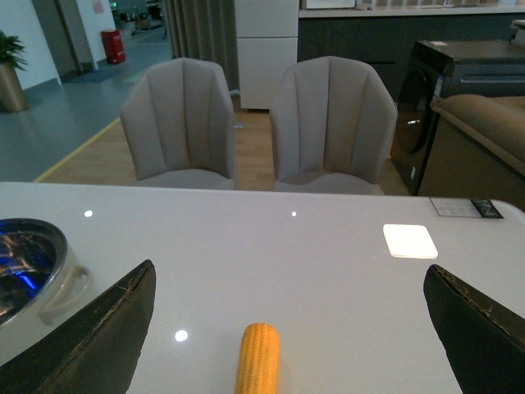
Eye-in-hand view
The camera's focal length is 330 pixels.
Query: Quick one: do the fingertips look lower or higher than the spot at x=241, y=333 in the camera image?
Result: higher
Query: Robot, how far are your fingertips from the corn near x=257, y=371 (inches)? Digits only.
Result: 12.4
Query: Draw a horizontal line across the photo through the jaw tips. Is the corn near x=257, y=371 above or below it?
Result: below
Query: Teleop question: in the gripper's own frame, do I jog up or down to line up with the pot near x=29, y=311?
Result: down
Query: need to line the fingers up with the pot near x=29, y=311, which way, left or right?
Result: left
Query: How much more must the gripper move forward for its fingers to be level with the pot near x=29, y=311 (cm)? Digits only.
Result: 16.8
